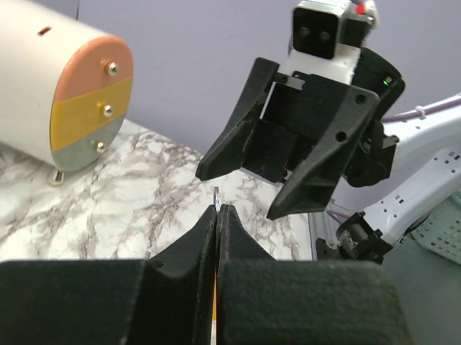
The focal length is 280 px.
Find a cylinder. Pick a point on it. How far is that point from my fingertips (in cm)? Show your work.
Where the fingertips would meet: at (219, 211), depth ≈ 14.9 cm
Cylinder: at (66, 71), depth ≈ 37.5 cm
Ahead = object depth - fingertip depth = 37.5 - 14.9 = 22.6 cm
Right of the fingertips ≈ -21.6 cm
Down from the fingertips ≈ -15.9 cm
Total distance = sqrt(ahead^2 + right^2 + down^2) = sqrt(22.6^2 + (-21.6)^2 + (-15.9)^2) = 35.1 cm
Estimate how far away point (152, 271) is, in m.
0.035
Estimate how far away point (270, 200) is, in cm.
72.7
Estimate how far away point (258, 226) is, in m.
0.625
